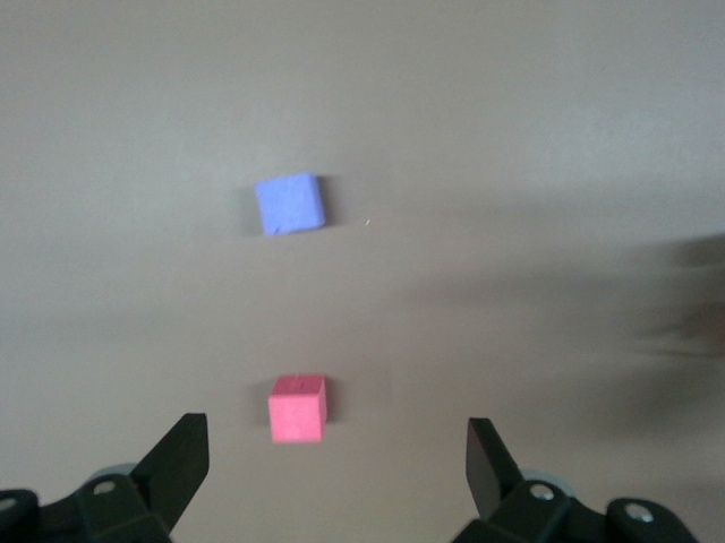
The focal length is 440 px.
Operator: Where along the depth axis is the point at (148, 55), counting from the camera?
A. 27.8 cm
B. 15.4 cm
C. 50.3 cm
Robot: C.
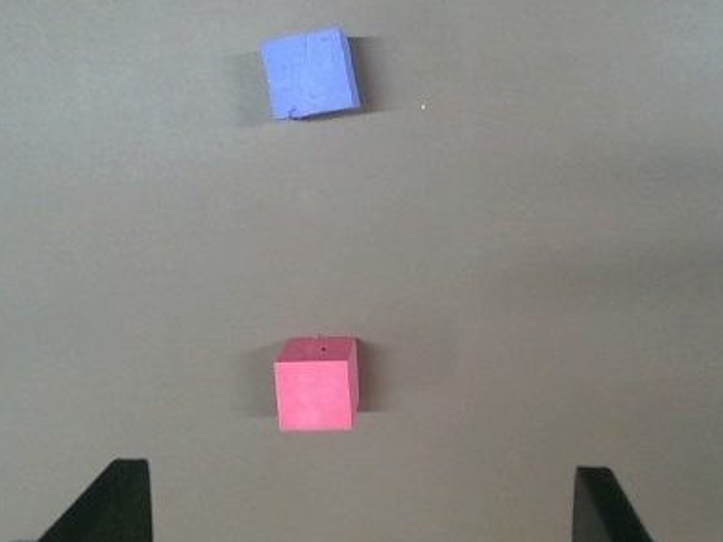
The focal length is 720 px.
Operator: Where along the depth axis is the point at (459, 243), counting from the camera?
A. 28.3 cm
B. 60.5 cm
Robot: B.
